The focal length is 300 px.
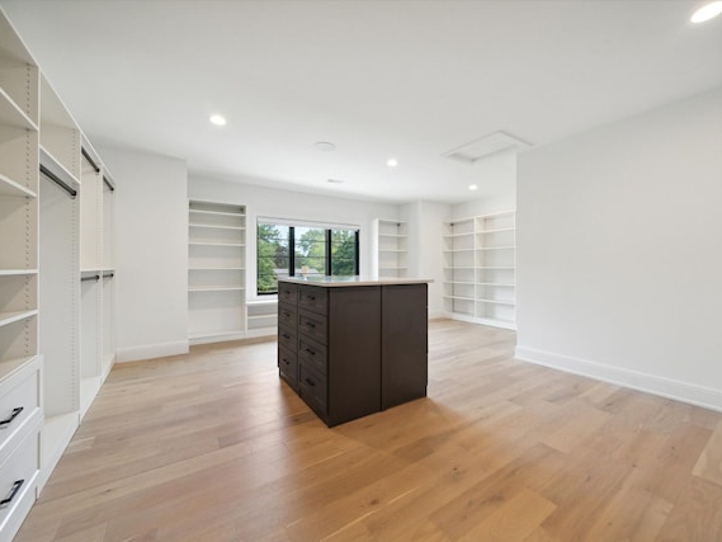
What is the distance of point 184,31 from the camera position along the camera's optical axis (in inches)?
71.0

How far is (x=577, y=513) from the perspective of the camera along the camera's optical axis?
133 cm

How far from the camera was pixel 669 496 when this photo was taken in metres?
1.42

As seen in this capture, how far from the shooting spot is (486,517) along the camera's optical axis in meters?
1.32

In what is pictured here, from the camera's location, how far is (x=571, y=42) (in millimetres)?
1807

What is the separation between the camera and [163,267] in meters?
3.86

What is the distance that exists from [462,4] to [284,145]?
234 cm

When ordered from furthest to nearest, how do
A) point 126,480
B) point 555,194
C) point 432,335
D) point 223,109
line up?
1. point 432,335
2. point 555,194
3. point 223,109
4. point 126,480

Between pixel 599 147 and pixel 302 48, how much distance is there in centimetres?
294

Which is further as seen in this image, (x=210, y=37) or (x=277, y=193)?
(x=277, y=193)

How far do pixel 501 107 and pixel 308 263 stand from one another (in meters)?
4.02

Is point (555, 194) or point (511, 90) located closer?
point (511, 90)

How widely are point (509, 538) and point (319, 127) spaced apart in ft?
10.8

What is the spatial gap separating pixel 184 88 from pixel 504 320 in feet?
19.1

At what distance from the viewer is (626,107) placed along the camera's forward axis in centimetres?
252

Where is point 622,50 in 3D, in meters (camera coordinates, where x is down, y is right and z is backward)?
(-1.41, 1.68, -1.86)

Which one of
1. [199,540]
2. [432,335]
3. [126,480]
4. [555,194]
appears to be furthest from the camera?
[432,335]

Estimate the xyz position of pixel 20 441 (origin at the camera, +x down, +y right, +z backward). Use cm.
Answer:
(76, -152, -138)

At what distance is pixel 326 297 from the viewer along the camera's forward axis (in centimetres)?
212

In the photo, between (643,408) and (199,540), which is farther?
(643,408)

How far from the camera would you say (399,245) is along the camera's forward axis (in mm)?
6867

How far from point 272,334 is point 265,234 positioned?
173cm

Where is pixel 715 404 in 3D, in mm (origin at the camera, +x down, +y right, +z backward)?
(1060, 2815, -2276)
